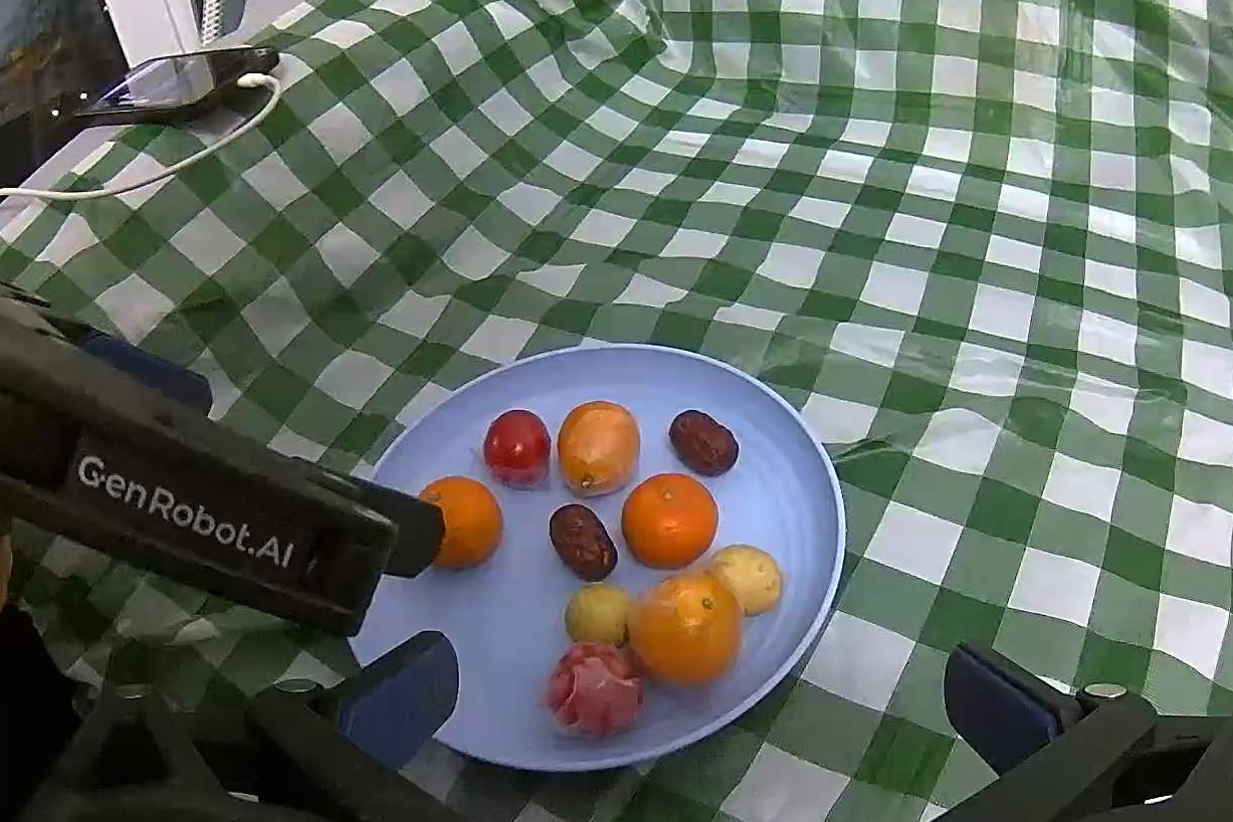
1. Which way, right or left, should you tell someone standing behind the camera and facing the same way to turn so the cloth located at (1073, 144) is straight ahead?
Right.
2. The arm must reach the phone, starting from the red tomato located at (516, 439); which direction across the image is that, right or left?
Left.
3. Would a hand coming straight in from the right edge of the frame pass the phone's horizontal position before reaching the orange fruit located at (671, 516)'s?
No.
4. Would cropping away the right half of the photo leave the part of the cloth located at (1073, 144) in it?
No.
